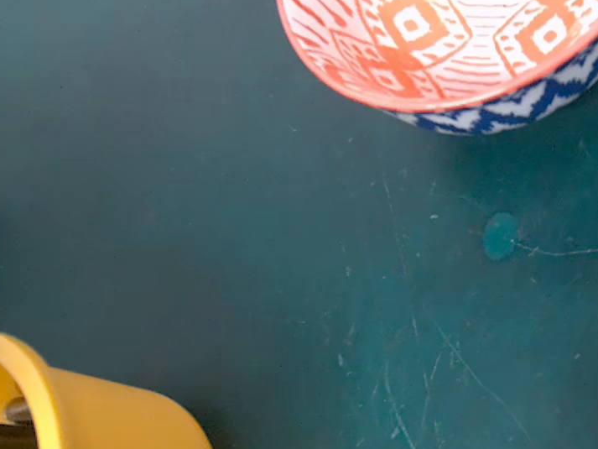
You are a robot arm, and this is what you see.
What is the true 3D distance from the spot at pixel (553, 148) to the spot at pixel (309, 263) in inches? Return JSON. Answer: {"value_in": 4}
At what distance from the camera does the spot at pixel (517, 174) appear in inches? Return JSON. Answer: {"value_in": 7}
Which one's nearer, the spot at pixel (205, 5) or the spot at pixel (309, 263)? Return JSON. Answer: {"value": "spot at pixel (309, 263)"}
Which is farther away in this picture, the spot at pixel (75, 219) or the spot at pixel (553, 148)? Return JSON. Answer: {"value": "spot at pixel (75, 219)"}
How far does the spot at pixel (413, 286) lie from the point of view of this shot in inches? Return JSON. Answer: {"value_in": 7}
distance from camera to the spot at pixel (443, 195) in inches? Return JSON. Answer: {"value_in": 8}
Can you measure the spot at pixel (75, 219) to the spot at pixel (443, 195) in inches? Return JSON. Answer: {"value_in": 7}
